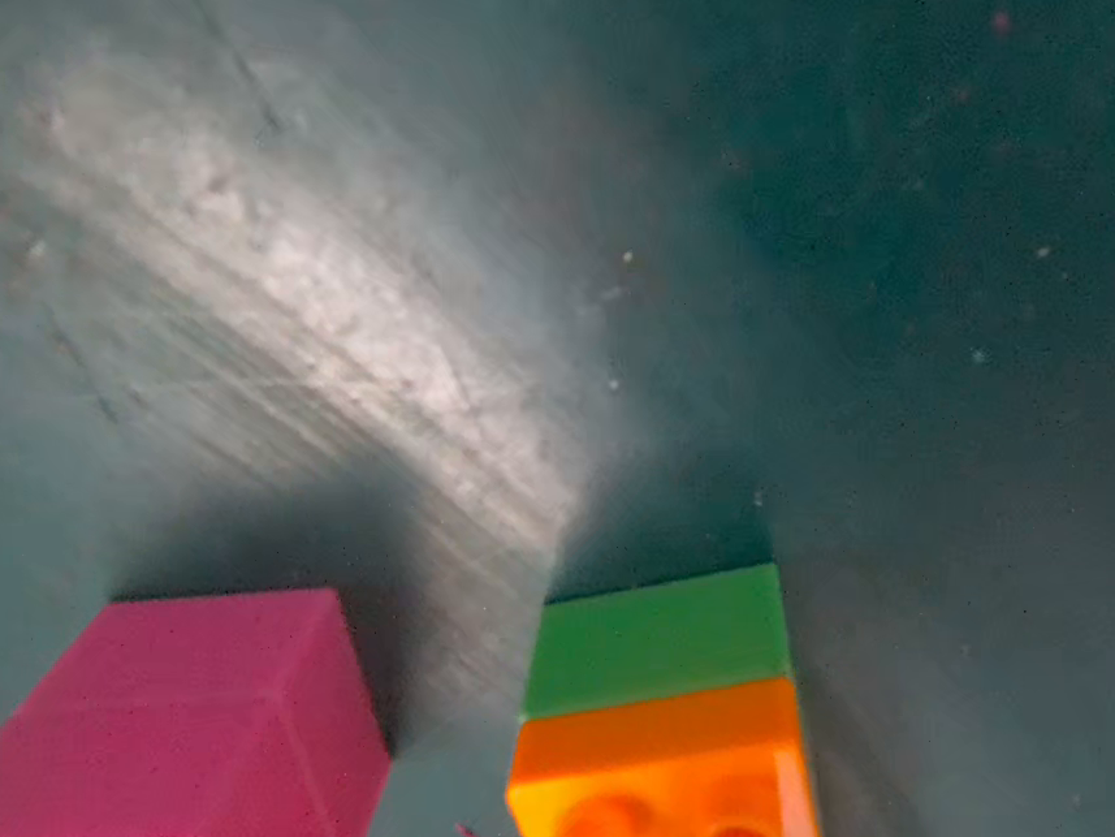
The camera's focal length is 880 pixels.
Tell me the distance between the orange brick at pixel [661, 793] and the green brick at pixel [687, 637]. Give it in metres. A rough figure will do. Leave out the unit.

0.02

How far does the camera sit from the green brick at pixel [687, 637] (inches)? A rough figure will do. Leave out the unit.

4

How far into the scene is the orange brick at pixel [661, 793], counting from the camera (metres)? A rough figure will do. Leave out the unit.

0.09

